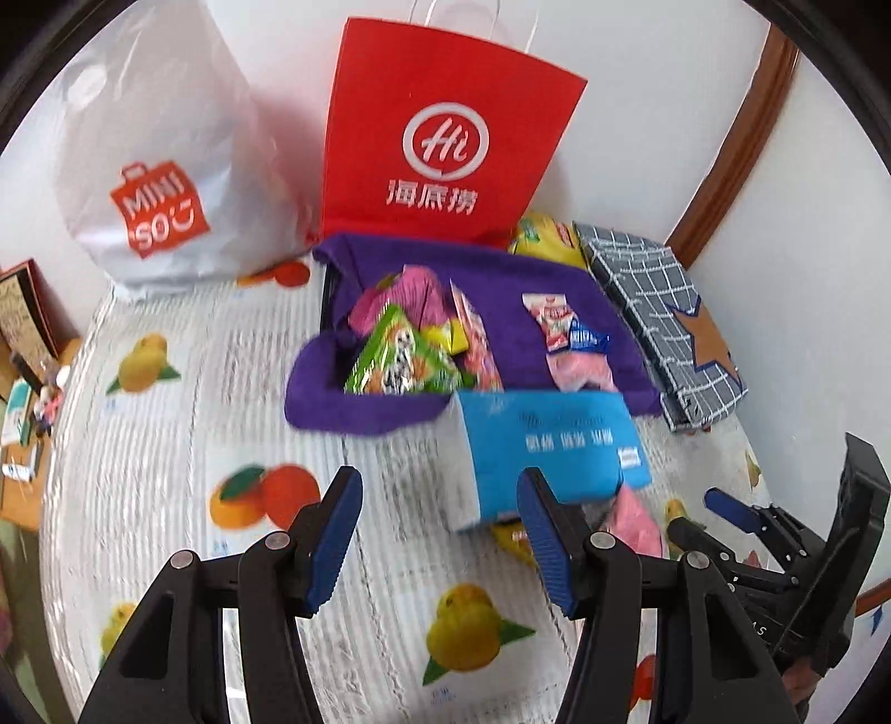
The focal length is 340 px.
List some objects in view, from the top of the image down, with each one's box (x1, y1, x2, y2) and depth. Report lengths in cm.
- red paper bag: [321, 18, 586, 247], 25.9 cm
- yellow snack bag: [508, 212, 588, 270], 41.9 cm
- gray checkered pouch: [575, 223, 747, 431], 39.1 cm
- purple cloth: [285, 234, 662, 434], 39.2 cm
- pink snack packet: [451, 282, 503, 391], 29.0 cm
- green snack bag: [344, 304, 464, 394], 24.1 cm
- blue packet: [554, 315, 609, 354], 33.7 cm
- yellow snack bag: [420, 317, 468, 355], 28.2 cm
- pink snack packet: [547, 351, 619, 392], 31.6 cm
- blue box: [444, 390, 652, 531], 22.4 cm
- pink snack packet: [604, 485, 665, 557], 19.4 cm
- yellow snack bag: [490, 520, 536, 567], 21.3 cm

